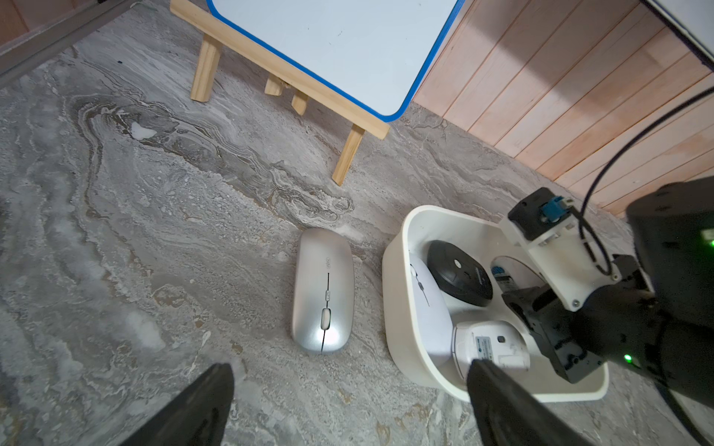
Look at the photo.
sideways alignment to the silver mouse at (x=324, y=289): 2.3 cm left.
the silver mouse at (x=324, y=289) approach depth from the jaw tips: 11.0 cm.
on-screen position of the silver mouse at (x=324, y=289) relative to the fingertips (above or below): Above.
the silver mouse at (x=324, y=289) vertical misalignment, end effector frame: 5.5 cm down.
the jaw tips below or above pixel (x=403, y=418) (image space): Above.
